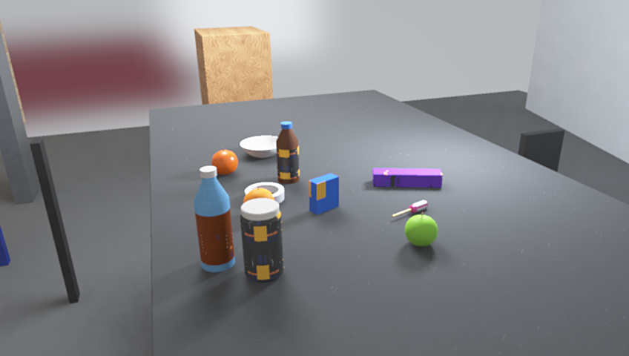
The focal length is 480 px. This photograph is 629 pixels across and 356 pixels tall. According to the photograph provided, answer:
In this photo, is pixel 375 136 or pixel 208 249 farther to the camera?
pixel 375 136

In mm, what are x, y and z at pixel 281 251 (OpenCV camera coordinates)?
(-63, 139, 916)

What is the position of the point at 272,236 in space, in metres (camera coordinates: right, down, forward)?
(-0.077, 0.108, 0.882)

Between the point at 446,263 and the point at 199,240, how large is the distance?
1.619 ft

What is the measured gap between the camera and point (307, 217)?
1167 millimetres

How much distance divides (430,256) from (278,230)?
0.33m

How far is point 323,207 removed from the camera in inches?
46.67

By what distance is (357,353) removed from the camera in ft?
2.42

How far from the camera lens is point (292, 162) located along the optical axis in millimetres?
1344

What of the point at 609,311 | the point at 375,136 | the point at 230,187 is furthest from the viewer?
the point at 375,136

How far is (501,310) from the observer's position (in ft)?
2.71

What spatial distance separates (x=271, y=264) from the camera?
2.956ft

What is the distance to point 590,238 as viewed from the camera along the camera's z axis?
1.05 meters

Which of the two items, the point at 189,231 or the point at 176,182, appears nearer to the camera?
the point at 189,231

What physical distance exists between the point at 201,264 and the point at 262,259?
0.516ft

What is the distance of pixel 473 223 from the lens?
1123 mm

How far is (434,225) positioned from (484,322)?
25.4cm
